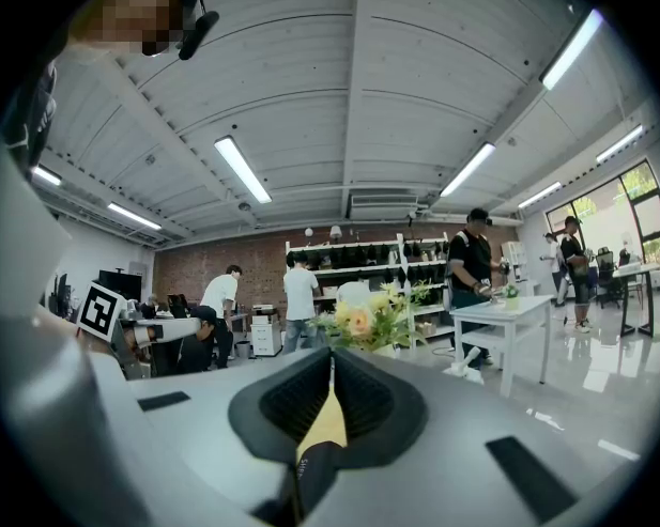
What's the range from the camera to the flowers seen at <359, 320>? Tell me briefly.
It's roughly 0.9ft from the lens.
What's the range from the camera to the surface at <242, 136>? Tell me briefly.
It's roughly 5.2ft from the lens.
What's the range from the camera to the surface at <402, 142>? Tell me briefly.
It's roughly 6.0ft from the lens.
What's the range from the camera to the surface at <187, 230>? Tell me briefly.
It's roughly 11.7ft from the lens.
What's the range from the camera to the surface at <293, 325>? Tell me briefly.
It's roughly 6.8ft from the lens.
What's the range from the camera to the surface at <475, 334>? Tell me briefly.
It's roughly 3.3ft from the lens.
Estimate the distance from the camera to the surface at <416, 237>. Tell me briefly.
I'd say 11.2ft.
